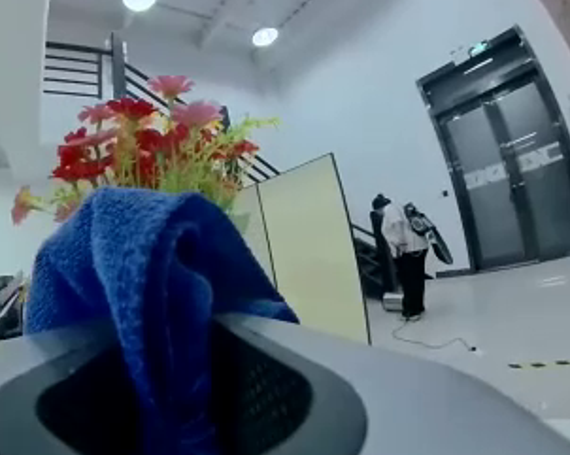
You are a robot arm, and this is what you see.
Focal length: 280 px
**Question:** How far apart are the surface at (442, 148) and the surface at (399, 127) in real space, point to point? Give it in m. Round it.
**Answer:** about 0.8 metres

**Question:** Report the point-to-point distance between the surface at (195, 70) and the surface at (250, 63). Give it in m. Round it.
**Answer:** about 1.7 metres

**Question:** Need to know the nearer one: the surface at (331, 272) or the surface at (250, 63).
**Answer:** the surface at (331, 272)

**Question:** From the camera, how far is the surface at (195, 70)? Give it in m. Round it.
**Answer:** about 5.2 metres

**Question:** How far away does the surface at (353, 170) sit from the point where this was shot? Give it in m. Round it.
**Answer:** about 5.7 metres

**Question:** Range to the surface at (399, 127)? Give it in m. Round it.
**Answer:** about 5.0 metres

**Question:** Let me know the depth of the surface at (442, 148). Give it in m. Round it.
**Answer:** about 4.7 metres

